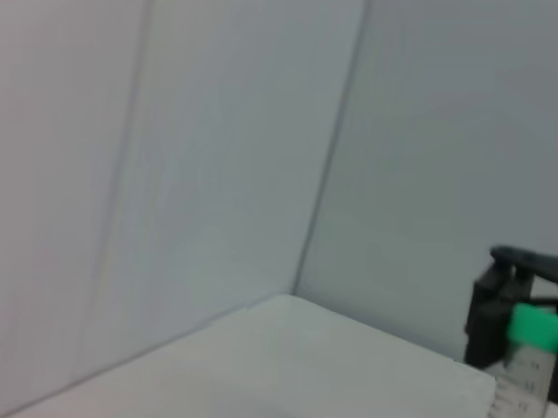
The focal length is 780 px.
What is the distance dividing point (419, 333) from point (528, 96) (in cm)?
29.2

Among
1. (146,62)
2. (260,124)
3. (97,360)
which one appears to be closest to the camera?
(146,62)

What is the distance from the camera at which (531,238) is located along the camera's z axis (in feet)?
2.734

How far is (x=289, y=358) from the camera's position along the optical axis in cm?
75.8

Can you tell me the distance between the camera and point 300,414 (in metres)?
0.653

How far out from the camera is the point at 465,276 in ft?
2.847

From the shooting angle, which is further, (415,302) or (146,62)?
(415,302)

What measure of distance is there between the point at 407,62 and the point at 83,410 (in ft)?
1.668

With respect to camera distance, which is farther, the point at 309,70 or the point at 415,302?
the point at 415,302

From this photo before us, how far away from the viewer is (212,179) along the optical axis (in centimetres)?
69.0

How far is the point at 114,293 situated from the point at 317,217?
0.369 meters

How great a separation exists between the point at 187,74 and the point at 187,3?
2.15 inches

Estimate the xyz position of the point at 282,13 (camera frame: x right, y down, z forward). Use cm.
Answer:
(0.3, -17.3, 70.2)

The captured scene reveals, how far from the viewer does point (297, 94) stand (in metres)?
0.784

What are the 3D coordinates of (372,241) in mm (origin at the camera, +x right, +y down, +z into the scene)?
(109, 38, 908)

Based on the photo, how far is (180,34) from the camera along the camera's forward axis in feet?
1.889

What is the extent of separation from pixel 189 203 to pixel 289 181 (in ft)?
0.639

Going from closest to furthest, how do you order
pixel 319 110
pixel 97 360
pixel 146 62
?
pixel 146 62, pixel 97 360, pixel 319 110

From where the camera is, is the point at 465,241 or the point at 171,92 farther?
the point at 465,241

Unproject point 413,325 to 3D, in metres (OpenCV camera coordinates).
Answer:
(0.156, 0.135, 0.900)

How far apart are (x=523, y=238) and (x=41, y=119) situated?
54.5cm

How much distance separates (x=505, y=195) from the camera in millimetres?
839

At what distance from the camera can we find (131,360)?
0.669 metres
